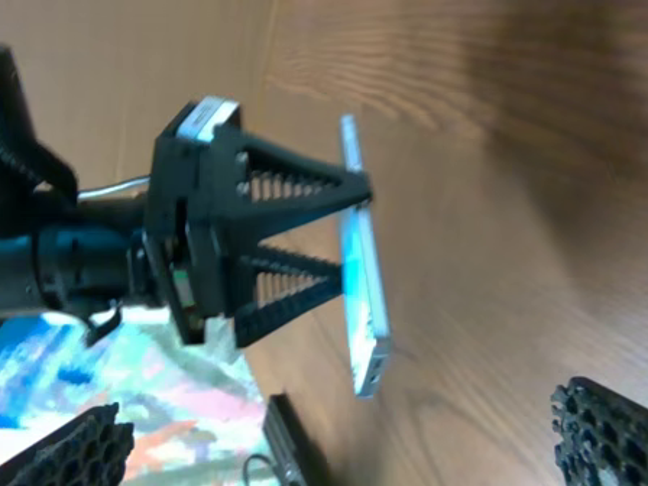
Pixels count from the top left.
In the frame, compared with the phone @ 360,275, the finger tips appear lower.
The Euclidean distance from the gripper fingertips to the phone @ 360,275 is 12 cm.
